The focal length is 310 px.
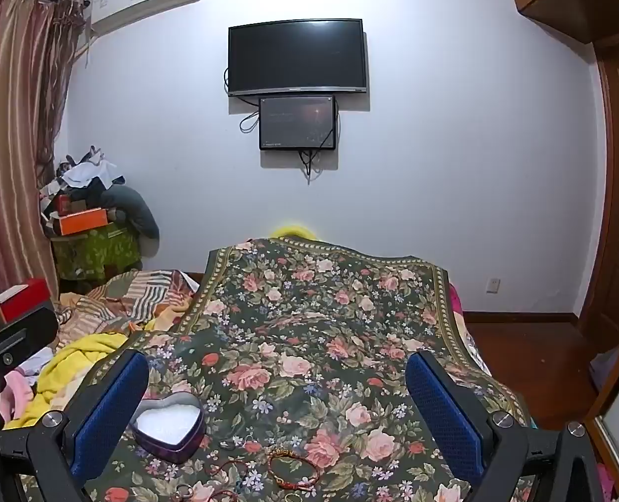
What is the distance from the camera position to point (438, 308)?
849mm

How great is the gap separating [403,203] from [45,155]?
92.11 inches

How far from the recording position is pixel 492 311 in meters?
1.727

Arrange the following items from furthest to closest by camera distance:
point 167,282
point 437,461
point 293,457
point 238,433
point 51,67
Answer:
point 51,67
point 167,282
point 238,433
point 293,457
point 437,461

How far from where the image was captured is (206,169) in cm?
165.6

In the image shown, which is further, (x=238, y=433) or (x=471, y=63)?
(x=471, y=63)

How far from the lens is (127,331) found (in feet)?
2.714

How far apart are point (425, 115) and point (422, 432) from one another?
5.170 feet

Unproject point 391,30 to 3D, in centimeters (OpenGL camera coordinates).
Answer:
(48.9, 122.3, -133.8)

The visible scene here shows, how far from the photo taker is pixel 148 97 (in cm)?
155.2

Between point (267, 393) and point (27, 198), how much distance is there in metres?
1.901

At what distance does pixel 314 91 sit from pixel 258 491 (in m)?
1.597

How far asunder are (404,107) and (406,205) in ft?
1.772

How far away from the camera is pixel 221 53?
145.9cm

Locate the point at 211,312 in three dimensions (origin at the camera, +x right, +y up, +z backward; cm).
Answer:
(-23.7, -14.9, -70.9)

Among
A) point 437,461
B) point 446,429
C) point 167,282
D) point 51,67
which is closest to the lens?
point 446,429

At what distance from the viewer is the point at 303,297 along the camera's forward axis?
813 millimetres

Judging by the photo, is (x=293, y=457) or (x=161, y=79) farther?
(x=161, y=79)

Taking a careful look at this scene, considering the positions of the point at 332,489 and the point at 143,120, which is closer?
the point at 332,489

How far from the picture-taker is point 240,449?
31.6 centimetres

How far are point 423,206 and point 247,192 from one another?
0.976 m

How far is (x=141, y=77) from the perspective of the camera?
1.519m

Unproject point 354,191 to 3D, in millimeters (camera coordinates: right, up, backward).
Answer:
(246, 317, -1622)
